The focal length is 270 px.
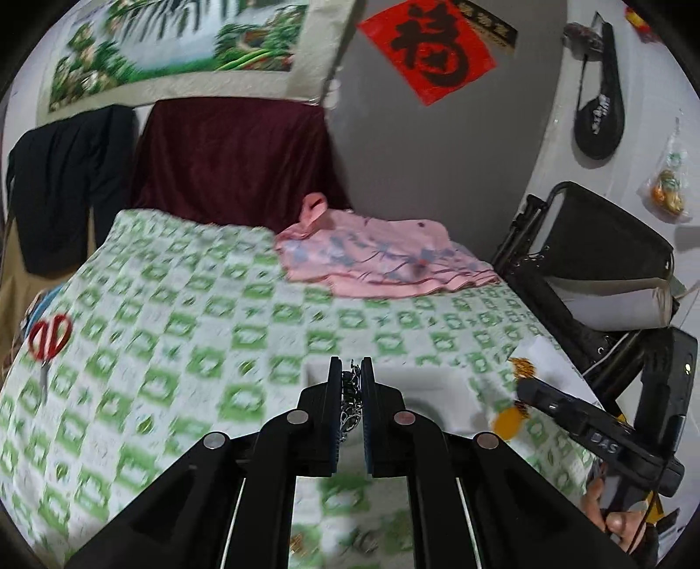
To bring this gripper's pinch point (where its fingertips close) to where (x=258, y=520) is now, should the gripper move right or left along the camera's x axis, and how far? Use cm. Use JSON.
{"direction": "left", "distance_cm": 1.9}

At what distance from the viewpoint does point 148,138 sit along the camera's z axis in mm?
383

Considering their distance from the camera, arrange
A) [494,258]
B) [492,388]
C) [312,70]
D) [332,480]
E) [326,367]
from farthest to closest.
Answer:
[494,258] → [312,70] → [492,388] → [326,367] → [332,480]

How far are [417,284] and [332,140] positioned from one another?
0.48m

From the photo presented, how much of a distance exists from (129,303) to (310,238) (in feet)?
1.22

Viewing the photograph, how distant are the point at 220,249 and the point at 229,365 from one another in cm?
26.3

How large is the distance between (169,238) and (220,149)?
0.688 ft

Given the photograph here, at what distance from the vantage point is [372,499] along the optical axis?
0.625 ft

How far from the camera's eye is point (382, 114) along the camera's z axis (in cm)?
62.8

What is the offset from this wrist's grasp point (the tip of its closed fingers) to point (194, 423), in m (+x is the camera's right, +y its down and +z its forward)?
(-0.147, 0.083, 0.072)

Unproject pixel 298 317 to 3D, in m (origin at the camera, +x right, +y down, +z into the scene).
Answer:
(-0.072, 0.027, 0.364)

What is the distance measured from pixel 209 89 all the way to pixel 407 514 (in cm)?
90.3

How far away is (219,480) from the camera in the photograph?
52mm

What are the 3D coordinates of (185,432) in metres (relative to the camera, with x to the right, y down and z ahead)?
(-0.153, 0.124, 0.191)

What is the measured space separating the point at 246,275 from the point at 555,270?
856mm

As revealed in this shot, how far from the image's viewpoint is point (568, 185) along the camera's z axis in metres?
0.62

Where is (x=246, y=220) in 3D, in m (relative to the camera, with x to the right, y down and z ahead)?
(-0.230, -0.169, 0.540)

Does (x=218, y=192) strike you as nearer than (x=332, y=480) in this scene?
No

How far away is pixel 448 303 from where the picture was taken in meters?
0.50

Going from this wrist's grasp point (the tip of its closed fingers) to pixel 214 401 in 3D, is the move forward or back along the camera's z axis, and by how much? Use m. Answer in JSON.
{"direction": "forward", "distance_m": 0.099}

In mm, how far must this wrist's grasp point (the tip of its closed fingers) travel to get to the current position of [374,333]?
251

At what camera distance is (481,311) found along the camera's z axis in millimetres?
505

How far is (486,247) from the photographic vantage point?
927 mm

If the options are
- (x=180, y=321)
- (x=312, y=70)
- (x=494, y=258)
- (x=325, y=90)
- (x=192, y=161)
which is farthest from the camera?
(x=494, y=258)

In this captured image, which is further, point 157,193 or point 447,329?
point 157,193

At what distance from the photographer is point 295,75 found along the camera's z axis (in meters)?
0.50
